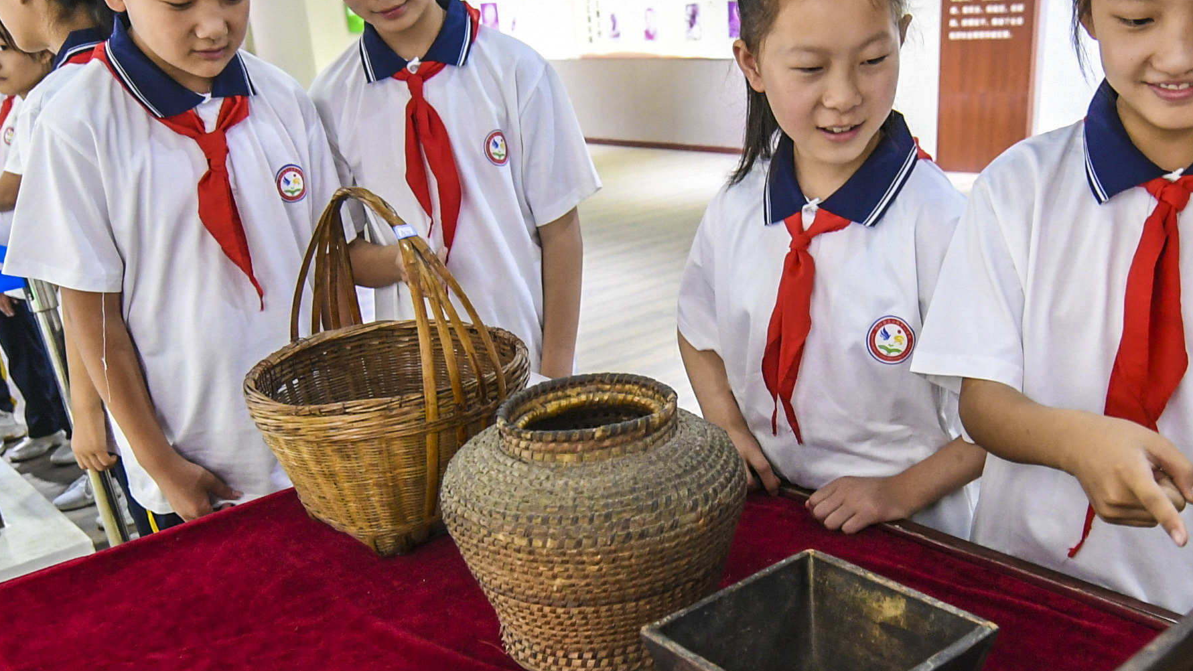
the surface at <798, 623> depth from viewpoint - 144 cm.
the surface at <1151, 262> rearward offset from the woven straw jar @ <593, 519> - 29 cm.
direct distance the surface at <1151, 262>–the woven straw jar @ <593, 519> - 76 cm.
